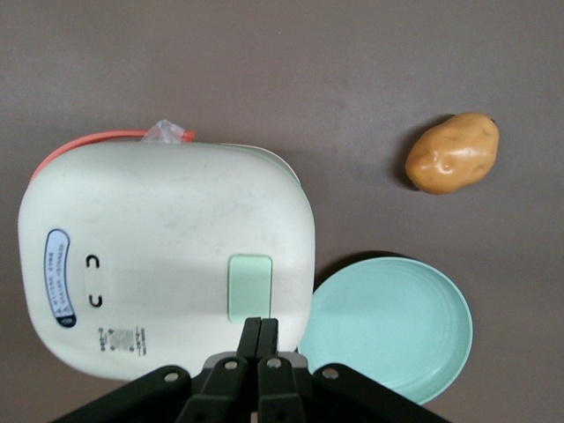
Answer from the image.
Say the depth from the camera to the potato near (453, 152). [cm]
The camera is 31.0 cm from the potato near (453, 152).
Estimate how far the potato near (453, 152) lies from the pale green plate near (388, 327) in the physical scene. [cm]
About 21.5 cm.
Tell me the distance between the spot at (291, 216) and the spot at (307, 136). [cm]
Looks like 18.6 cm.
